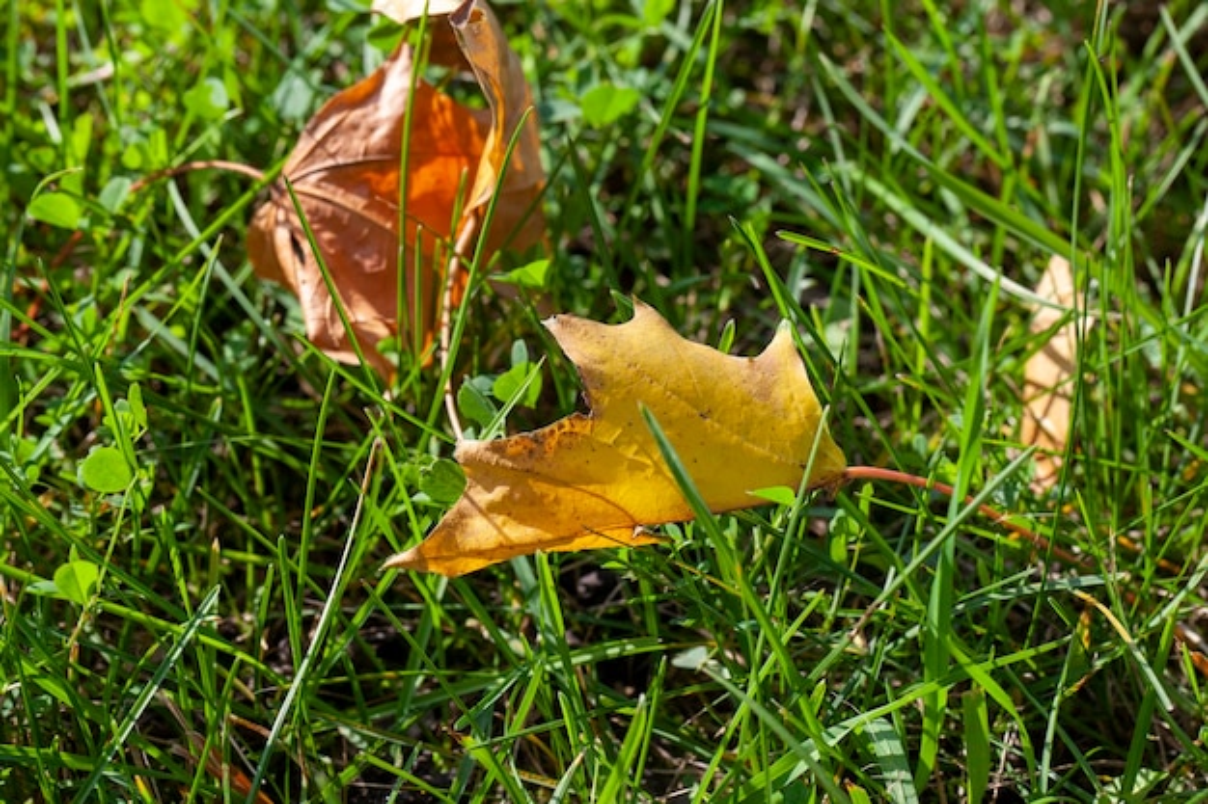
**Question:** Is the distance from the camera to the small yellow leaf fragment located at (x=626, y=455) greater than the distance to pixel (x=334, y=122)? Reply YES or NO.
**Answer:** NO.

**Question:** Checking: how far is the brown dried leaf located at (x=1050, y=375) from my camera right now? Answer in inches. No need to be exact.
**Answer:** 17 in.

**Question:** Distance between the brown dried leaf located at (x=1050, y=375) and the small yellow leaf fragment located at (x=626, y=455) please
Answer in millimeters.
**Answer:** 125 mm.

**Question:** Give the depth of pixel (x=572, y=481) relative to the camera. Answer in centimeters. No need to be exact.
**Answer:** 36 cm.

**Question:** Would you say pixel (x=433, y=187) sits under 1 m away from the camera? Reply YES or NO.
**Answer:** YES.

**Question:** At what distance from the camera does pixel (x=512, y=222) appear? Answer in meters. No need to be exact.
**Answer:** 0.45 m.

